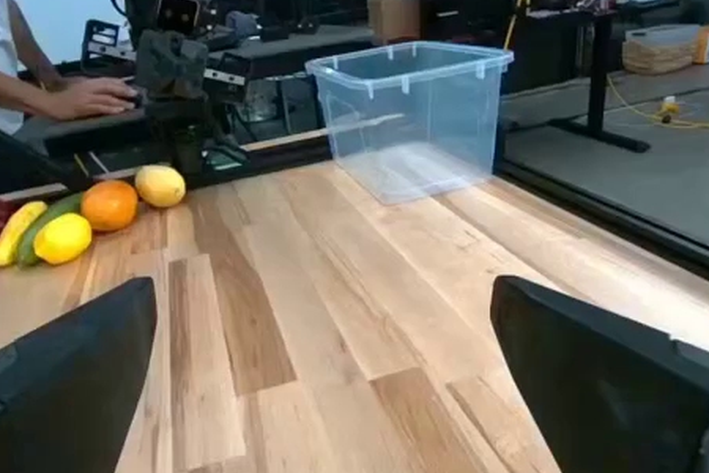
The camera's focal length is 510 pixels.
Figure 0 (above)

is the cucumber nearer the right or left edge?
left

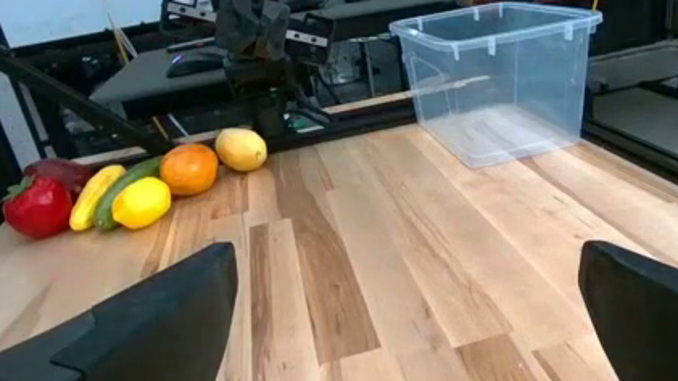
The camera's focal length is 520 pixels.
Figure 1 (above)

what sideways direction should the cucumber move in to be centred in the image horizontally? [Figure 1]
right

